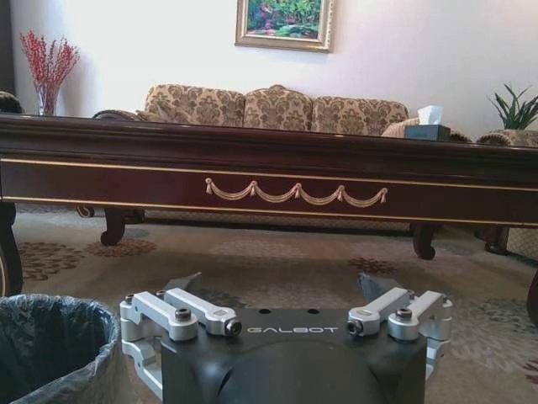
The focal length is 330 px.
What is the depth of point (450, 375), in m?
0.705
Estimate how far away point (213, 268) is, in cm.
129.3
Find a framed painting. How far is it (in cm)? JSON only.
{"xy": [287, 24], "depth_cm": 270.5}
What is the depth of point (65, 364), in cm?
39.2
